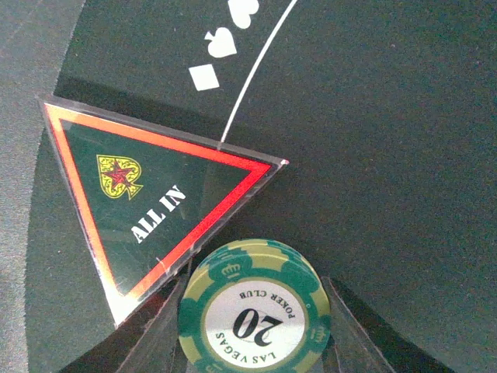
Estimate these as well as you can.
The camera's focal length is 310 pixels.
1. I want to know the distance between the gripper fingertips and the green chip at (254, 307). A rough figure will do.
Roughly 15 mm
